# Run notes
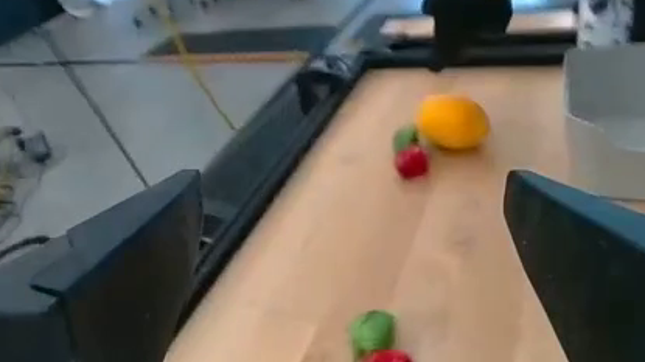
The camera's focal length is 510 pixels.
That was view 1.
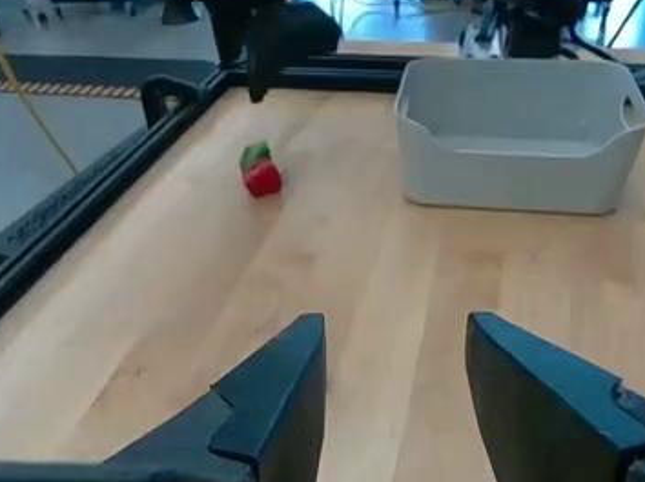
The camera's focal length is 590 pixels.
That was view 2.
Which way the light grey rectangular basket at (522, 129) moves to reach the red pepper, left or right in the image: left.
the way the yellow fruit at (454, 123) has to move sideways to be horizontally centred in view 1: left.
